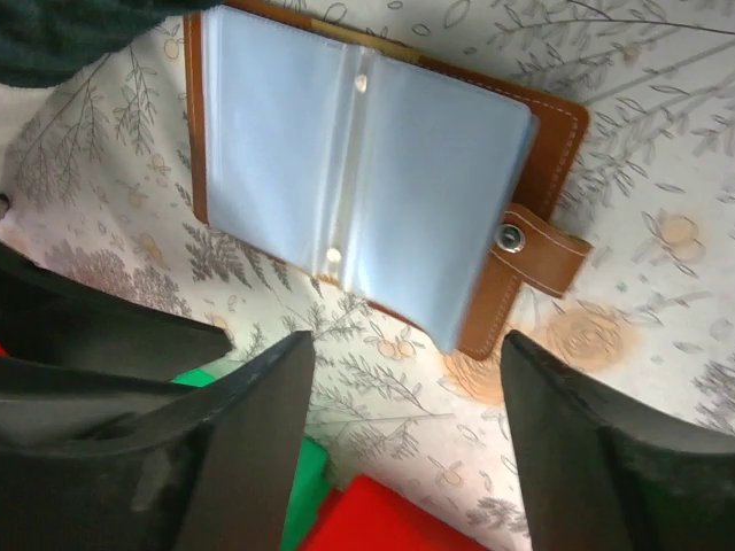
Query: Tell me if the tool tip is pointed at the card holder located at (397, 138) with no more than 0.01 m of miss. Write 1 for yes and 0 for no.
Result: 0
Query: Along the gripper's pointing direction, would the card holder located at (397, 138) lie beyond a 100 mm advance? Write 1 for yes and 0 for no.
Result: 0
